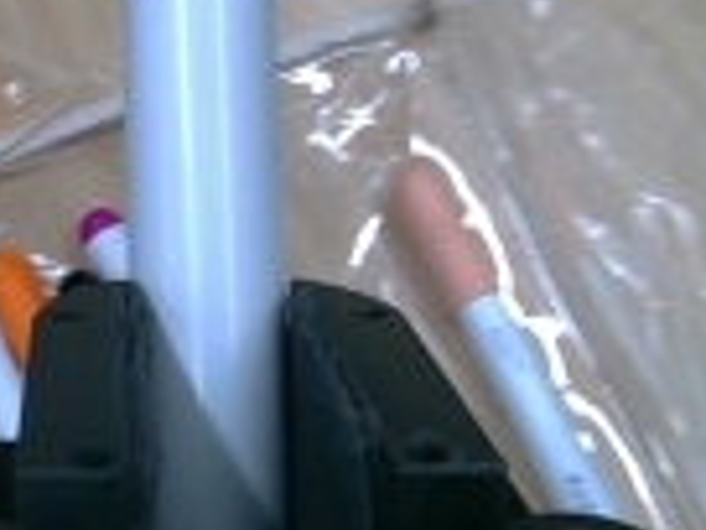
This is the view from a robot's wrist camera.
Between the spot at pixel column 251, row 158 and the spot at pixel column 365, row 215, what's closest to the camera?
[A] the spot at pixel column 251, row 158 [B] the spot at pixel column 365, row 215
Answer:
[A] the spot at pixel column 251, row 158
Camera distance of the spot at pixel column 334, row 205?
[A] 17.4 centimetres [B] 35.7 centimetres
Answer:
[B] 35.7 centimetres
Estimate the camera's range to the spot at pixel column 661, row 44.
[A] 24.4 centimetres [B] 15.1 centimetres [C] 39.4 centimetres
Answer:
[C] 39.4 centimetres
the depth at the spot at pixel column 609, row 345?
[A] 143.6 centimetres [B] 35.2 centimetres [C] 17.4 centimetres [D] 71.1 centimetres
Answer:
[B] 35.2 centimetres
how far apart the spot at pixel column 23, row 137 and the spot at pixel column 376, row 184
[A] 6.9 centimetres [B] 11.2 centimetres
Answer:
[B] 11.2 centimetres
